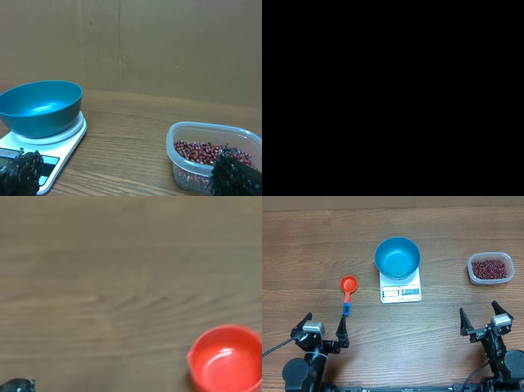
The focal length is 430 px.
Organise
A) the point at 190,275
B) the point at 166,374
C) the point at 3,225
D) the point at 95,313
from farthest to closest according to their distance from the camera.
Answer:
1. the point at 3,225
2. the point at 190,275
3. the point at 95,313
4. the point at 166,374

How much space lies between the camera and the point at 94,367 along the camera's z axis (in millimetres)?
390

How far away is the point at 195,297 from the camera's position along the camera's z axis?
44.3 centimetres

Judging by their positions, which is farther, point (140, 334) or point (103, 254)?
point (103, 254)

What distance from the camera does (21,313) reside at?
453mm

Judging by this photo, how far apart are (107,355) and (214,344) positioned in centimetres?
9.5

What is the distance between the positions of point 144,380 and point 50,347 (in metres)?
0.092

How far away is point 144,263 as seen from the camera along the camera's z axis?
19.55 inches

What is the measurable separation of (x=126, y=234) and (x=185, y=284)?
12.2 centimetres

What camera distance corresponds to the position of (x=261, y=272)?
1.522 ft

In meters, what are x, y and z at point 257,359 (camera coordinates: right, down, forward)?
(0.103, 0.055, 0.346)

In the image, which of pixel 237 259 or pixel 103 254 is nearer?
pixel 237 259

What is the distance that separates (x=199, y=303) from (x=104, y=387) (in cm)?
12.6

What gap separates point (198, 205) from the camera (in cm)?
58.9

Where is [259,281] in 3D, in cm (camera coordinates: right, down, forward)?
(13.9, -1.3, 45.4)

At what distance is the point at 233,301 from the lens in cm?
43.3

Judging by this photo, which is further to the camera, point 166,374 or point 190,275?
point 190,275

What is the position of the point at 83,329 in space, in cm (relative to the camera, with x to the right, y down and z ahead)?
(-4.0, 3.2, 42.8)

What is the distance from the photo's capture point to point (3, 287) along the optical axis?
0.487m

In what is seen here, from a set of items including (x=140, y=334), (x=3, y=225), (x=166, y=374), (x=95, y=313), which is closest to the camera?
(x=166, y=374)

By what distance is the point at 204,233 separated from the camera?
1.754 feet

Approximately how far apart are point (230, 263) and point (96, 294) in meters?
0.150

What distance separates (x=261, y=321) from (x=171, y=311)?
0.292ft
